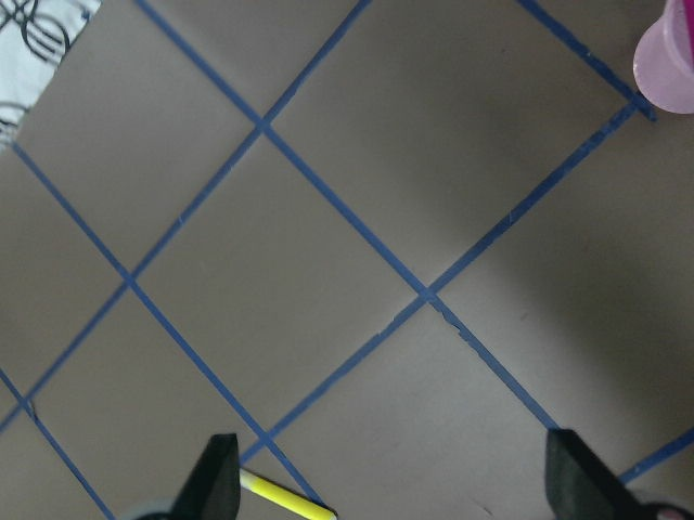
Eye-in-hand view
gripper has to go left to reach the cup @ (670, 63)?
No.
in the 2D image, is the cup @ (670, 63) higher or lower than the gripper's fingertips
In the 2D image, the cup @ (670, 63) appears higher than the gripper's fingertips.
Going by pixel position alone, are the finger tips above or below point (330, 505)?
The finger tips appear above point (330, 505) in the image.
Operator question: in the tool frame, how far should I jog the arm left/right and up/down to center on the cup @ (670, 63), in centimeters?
Move 21.5 cm right and 17.6 cm up.
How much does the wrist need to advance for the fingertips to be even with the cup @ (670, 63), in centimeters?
Around 22.1 cm forward.
